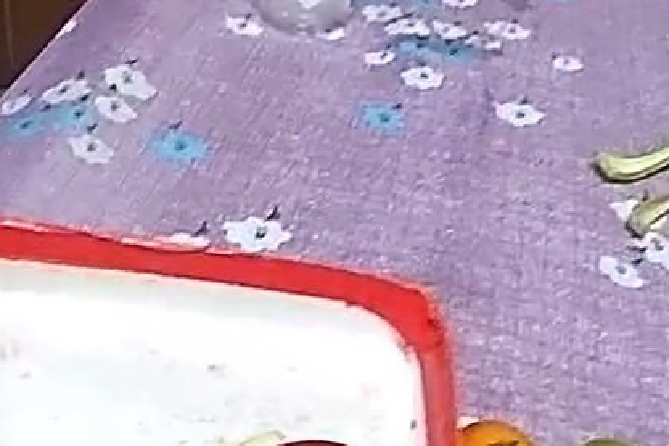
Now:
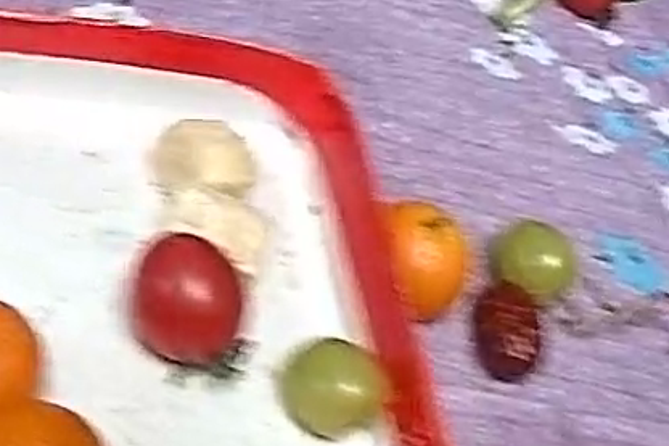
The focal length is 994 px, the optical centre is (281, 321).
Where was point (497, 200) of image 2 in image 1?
[597, 413]
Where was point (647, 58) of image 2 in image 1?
out of view
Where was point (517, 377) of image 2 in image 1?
out of view
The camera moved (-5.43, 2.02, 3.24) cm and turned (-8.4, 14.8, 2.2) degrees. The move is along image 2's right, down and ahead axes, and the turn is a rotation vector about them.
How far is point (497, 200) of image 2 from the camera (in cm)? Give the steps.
Same point in image 1: (597, 413)
Lens distortion: too large to triangulate
Depth by eye ~ 34.7 cm
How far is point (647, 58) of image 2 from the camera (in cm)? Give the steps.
Same point in image 1: out of view, so can't triangulate
Depth by eye ~ 44.1 cm
